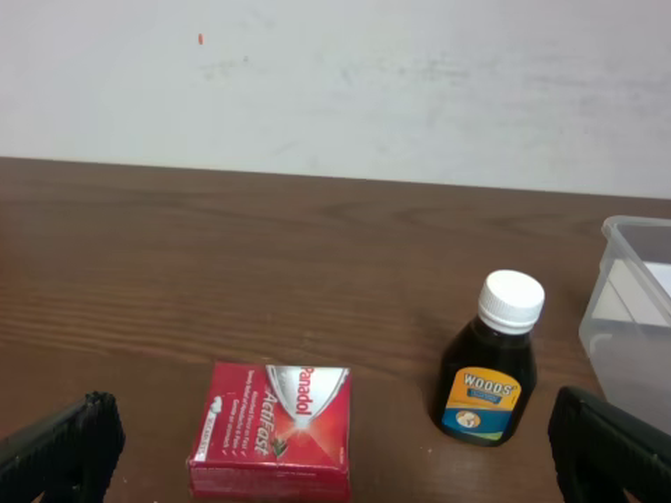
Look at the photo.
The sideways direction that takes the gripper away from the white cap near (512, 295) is left.
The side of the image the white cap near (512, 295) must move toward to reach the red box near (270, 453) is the left.
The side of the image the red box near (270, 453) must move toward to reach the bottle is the right.
